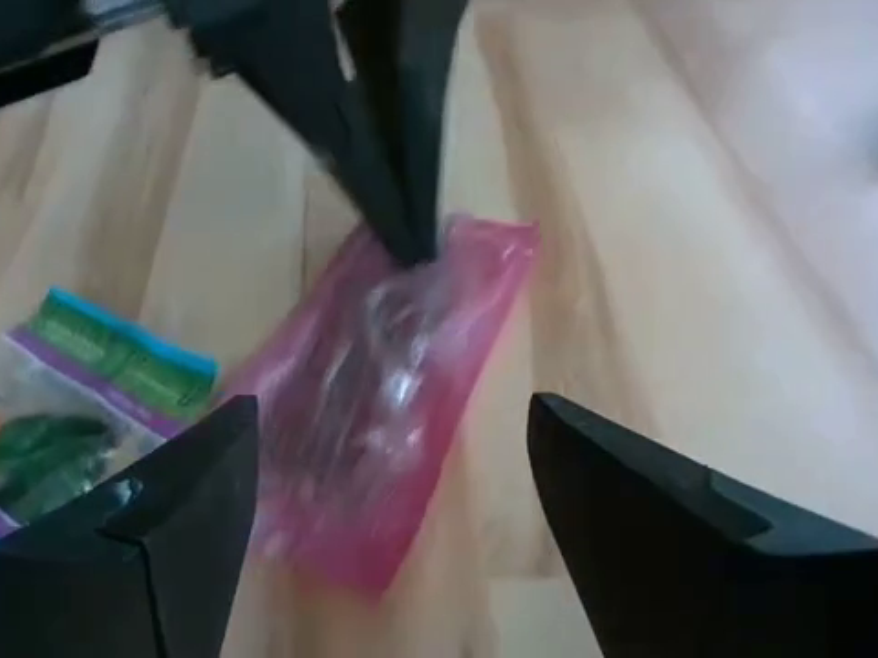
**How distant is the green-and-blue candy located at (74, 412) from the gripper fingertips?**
About 0.085 metres

